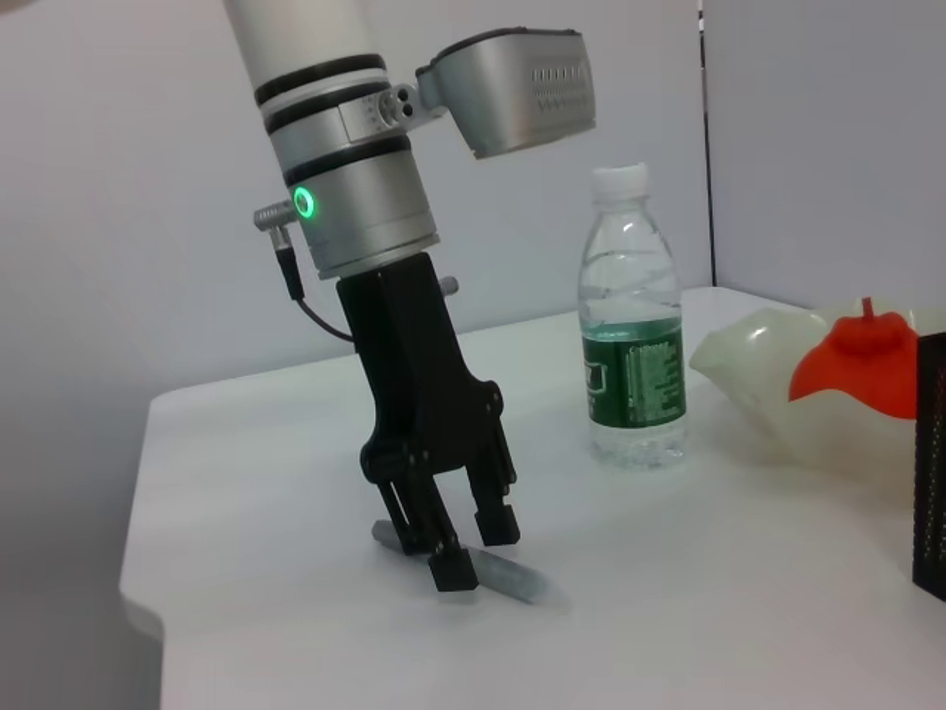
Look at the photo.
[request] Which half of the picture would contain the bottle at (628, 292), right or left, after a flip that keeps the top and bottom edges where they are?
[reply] left
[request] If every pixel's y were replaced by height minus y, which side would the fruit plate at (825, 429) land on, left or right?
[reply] right
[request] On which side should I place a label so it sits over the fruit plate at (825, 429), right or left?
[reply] right
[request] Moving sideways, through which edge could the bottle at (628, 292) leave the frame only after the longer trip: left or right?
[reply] left
